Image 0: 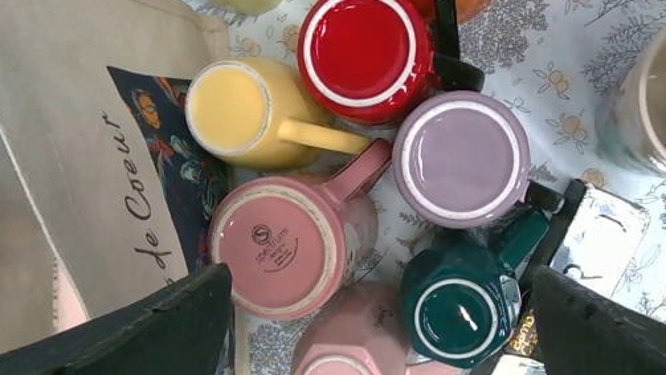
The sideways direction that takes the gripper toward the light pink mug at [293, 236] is left.
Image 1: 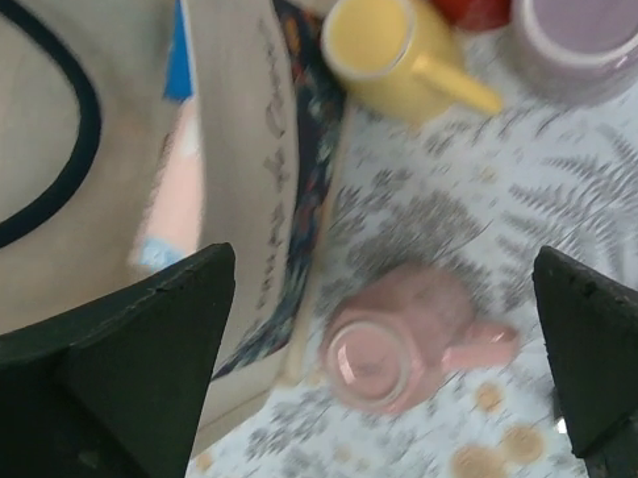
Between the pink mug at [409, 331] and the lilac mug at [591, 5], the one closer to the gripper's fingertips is the pink mug.
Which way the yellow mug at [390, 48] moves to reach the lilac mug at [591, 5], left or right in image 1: right.
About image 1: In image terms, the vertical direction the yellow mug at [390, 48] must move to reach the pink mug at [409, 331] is down.
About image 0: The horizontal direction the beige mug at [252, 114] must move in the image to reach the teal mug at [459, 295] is right.
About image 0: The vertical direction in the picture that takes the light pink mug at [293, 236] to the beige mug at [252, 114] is up.
